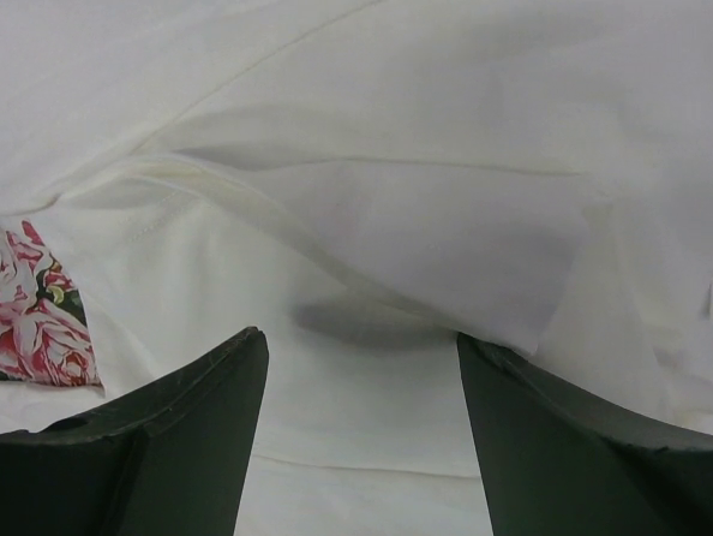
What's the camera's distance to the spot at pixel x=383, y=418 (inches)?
7.3 inches
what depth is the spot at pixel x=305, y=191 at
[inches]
6.3 inches
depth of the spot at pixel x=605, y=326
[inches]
6.0 inches
